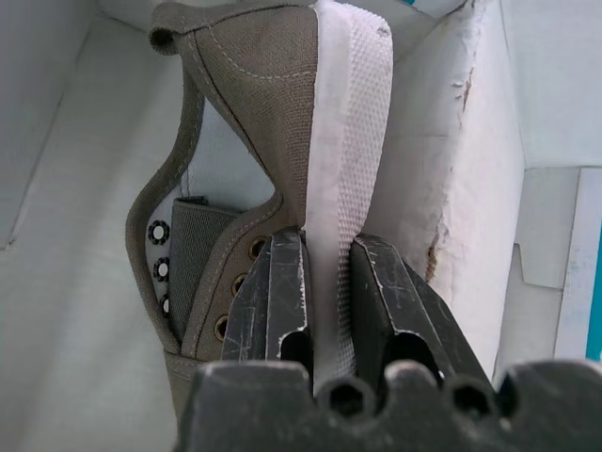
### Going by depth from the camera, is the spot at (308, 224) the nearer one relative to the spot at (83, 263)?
yep

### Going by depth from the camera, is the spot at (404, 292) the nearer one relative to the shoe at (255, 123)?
yep

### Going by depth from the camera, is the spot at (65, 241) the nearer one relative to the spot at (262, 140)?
nope

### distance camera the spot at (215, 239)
11.9 cm

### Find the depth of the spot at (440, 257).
10.4 cm

